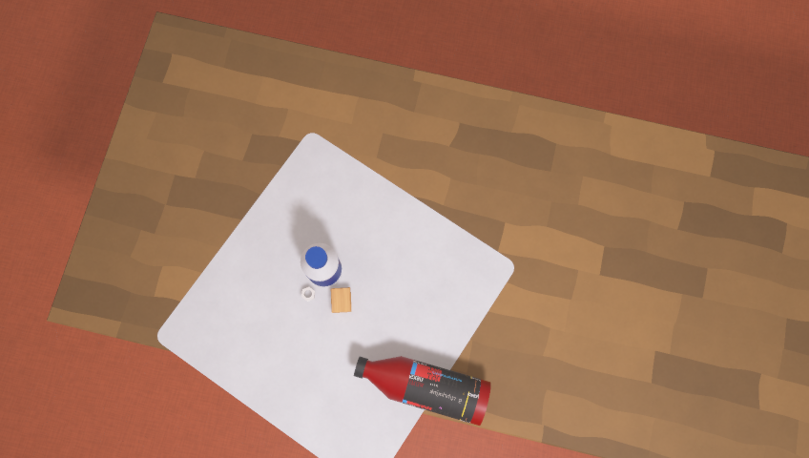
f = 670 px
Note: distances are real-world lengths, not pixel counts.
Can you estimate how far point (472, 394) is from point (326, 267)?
approximately 10.8 inches
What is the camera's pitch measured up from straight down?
approximately 13°
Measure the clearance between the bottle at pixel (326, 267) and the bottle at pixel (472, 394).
approximately 4.6 inches
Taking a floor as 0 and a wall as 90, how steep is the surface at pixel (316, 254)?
approximately 0°
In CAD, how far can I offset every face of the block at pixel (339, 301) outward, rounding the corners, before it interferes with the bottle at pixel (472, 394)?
approximately 2.8 inches
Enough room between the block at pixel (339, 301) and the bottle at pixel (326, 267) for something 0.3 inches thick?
no
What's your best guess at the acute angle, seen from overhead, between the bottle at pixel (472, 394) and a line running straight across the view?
approximately 16°
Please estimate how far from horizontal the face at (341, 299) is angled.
approximately 0°
